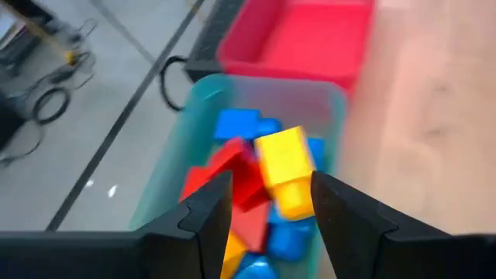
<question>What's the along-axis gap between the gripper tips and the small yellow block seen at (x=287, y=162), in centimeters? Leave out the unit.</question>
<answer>5.3</answer>
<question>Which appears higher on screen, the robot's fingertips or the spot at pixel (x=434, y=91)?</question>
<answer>the spot at pixel (x=434, y=91)</answer>
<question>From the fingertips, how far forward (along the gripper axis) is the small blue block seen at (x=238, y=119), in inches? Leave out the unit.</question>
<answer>4.9</answer>
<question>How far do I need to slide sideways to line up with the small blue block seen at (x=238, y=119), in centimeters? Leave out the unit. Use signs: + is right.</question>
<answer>-2.1</answer>
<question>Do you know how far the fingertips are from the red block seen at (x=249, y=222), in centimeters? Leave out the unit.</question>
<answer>8.4</answer>
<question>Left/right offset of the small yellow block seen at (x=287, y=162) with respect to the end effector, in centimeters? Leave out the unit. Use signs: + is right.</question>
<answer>1.4</answer>
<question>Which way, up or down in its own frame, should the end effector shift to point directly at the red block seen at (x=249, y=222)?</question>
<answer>down</answer>
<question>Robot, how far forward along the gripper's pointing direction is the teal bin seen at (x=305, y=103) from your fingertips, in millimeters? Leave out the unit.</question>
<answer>111</answer>
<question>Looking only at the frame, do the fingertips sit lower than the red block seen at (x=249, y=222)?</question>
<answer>no</answer>
